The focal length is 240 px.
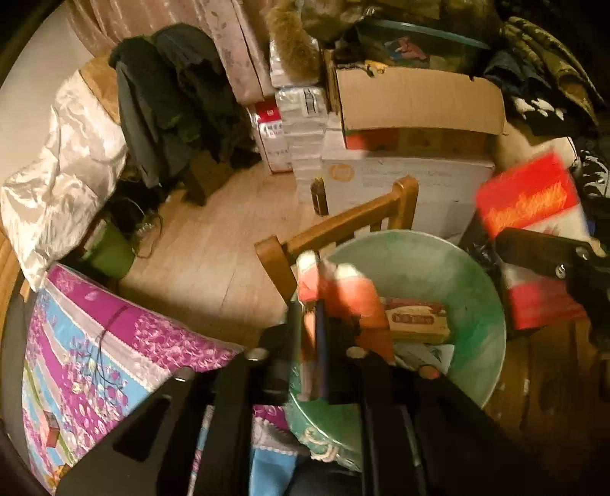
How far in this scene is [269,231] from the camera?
1.07m

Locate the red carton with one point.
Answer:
(530,214)

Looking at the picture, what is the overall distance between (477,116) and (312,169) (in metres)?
0.70

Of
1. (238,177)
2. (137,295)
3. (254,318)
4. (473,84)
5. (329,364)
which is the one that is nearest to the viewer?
(329,364)

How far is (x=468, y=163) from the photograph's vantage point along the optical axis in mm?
480

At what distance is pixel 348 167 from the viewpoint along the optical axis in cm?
57.4

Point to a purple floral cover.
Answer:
(95, 343)

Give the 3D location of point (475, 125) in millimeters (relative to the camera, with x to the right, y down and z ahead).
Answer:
(354, -268, 345)

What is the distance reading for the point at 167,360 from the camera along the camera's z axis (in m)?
0.24

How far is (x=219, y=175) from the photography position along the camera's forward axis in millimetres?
1305

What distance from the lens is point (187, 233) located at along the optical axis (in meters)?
1.16

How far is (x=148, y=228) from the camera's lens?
1203 mm

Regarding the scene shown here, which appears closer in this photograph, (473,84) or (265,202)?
(473,84)

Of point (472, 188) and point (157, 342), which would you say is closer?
point (157, 342)

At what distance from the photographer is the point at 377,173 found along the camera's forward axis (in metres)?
0.57

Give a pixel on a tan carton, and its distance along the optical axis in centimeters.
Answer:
(416, 319), 28.9 centimeters

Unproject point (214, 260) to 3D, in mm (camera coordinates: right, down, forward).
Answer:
(-428, 38, 1018)

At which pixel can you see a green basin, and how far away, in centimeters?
[477,282], 22.5 centimeters

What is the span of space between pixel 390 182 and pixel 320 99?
38.8cm

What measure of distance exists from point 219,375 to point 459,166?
2.185ft

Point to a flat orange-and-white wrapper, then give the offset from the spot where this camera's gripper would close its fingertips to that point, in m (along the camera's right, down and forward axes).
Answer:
(345, 292), offset (0.024, -0.010, 0.015)

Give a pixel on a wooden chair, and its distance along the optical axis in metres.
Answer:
(343, 225), 0.316 metres

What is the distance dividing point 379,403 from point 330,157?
58.6cm
